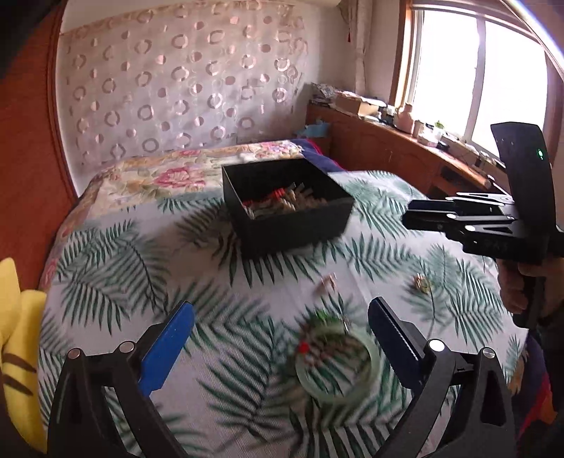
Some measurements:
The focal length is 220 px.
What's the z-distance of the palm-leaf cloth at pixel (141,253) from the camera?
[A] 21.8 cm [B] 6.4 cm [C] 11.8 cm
[A] 21.8 cm
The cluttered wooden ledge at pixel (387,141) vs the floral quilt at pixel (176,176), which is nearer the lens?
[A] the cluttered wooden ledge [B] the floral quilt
[B] the floral quilt
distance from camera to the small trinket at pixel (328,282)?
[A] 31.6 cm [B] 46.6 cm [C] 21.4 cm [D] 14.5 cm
[C] 21.4 cm
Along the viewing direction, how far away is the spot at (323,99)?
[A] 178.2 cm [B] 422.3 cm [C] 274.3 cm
[A] 178.2 cm
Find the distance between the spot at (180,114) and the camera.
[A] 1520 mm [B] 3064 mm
[A] 1520 mm
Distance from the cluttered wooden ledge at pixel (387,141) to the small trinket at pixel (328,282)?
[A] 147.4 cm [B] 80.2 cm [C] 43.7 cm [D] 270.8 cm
[A] 147.4 cm
